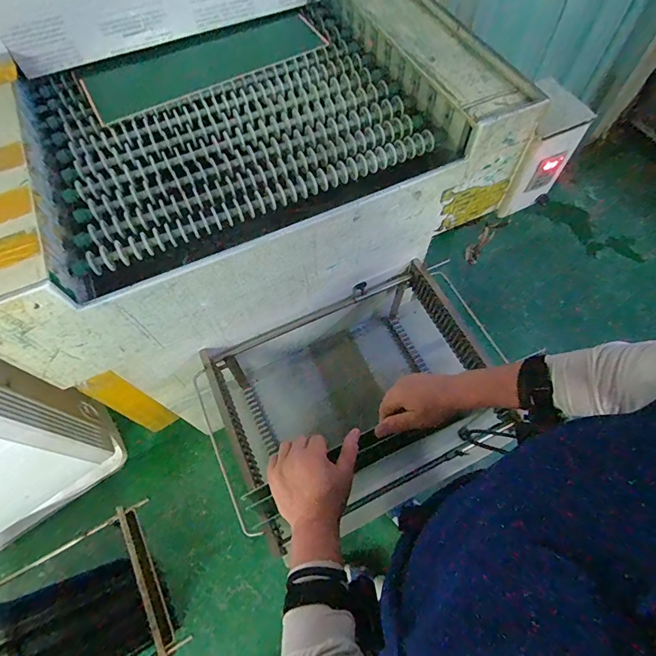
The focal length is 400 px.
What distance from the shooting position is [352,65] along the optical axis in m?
0.894

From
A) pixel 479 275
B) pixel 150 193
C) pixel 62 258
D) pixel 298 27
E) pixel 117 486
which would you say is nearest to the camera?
pixel 62 258

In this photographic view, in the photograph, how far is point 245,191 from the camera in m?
0.714

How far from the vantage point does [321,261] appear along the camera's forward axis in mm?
780

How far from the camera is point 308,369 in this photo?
1088 millimetres

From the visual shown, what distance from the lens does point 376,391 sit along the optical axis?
42.77 inches

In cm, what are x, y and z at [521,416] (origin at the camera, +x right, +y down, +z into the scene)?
(24.4, 11.1, 50.5)

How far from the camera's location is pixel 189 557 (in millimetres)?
1386

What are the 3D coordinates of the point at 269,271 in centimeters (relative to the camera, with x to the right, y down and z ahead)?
(-10.6, -10.2, 72.7)

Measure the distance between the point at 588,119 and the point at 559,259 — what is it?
1.456 feet

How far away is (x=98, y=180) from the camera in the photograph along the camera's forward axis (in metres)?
0.735

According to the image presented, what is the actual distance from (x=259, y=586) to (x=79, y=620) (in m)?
0.612

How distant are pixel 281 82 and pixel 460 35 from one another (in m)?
0.386

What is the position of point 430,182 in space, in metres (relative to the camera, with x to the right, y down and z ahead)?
(0.187, -0.267, 0.733)

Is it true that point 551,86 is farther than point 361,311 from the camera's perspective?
No

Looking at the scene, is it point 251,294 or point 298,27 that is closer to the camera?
point 251,294

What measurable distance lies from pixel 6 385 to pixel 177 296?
0.724m

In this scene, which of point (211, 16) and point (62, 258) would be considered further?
point (211, 16)

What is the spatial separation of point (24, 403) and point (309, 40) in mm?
1164

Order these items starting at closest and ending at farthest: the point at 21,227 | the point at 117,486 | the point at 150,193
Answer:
the point at 21,227, the point at 150,193, the point at 117,486

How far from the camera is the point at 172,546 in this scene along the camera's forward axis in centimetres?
140.3

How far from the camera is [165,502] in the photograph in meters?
1.465

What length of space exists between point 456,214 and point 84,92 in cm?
83.3
